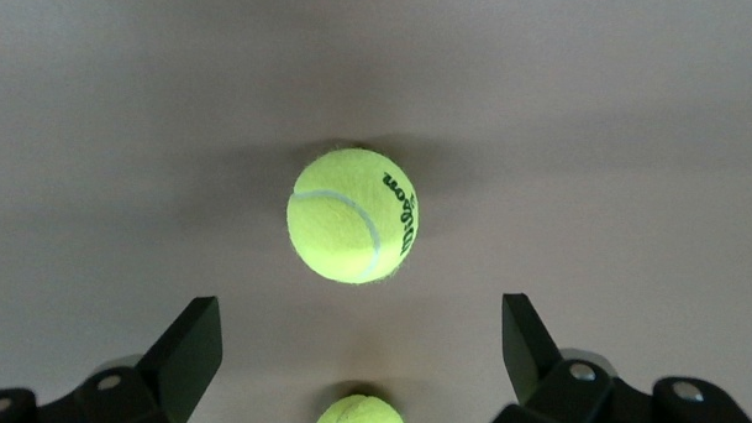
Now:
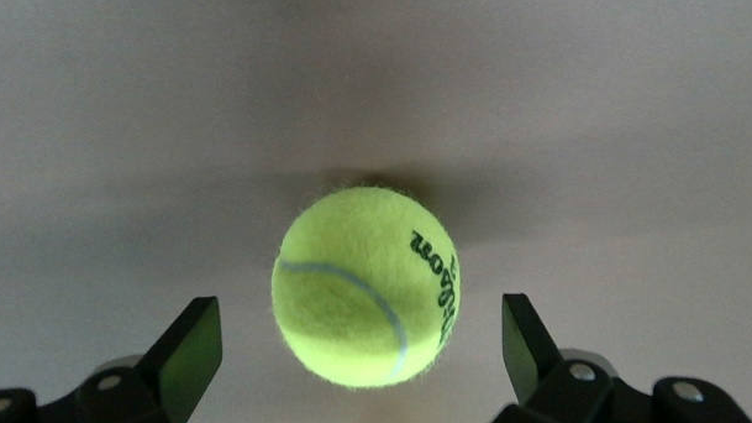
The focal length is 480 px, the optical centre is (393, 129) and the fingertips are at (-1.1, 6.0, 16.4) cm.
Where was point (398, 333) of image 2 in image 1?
[373, 235]
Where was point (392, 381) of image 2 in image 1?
[369, 278]
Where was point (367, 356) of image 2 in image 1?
[353, 250]
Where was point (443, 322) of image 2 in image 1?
[404, 234]
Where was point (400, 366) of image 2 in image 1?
[375, 262]
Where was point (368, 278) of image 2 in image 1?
[354, 198]
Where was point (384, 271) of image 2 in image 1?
[365, 194]
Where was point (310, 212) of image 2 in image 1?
[314, 163]
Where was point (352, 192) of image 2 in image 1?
[343, 150]
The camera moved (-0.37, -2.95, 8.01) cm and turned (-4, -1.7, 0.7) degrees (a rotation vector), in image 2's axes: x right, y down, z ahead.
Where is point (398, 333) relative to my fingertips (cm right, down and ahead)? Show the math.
Match in image 1: (373, 235)
Lens distortion: small
Corrected for the turn = (373, 235) rotated by (4, 1.7, -0.7) degrees = (388, 200)
Disparity in y = 200 − 333 = -133 px
Pixels from centre = 200 − 129 = 71 px
Depth = (focal length × move down − pixels from centre × move ahead) / disparity = (480 × (-2.95) − 71 × 8.01) / (-133) = (-1416 − 568.71) / (-133) = -1984.71 / (-133) = 14.9 cm
Right of the camera = (x − centre x) × depth / focal length = (398 − 393) × 14.9 / 480 = 0.2 cm
Down from the camera = (y − centre y) × depth / focal length = (333 − 129) × 14.9 / 480 = 6.3 cm
From the fingertips = (right, down, depth) − fingertips = (0.2, 6.3, 14.9) − (-1.1, 6.0, 16.4) = (1.3, 0.3, -1.5) cm
Between the fingers? yes
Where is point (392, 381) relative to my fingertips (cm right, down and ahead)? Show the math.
Match in image 1: (369, 278)
Lens distortion: small
Corrected for the turn = (369, 278) rotated by (4, 1.7, -0.7) degrees = (385, 242)
Disparity in y = 242 − 381 = -139 px
Pixels from centre = 242 − 129 = 113 px
Depth = (focal length × move down − pixels from centre × move ahead) / disparity = (480 × (-2.95) − 113 × 8.01) / (-139) = (-1416 − 905.13) / (-139) = -2321.13 / (-139) = 16.7 cm
Right of the camera = (x − centre x) × depth / focal length = (392 − 393) × 16.7 / 480 = 0.0 cm
Down from the camera = (y − centre y) × depth / focal length = (381 − 129) × 16.7 / 480 = 8.8 cm
From the fingertips = (right, down, depth) − fingertips = (0.0, 8.8, 16.7) − (-1.1, 6.0, 16.4) = (1.1, 2.8, 0.3) cm
Between the fingers? no
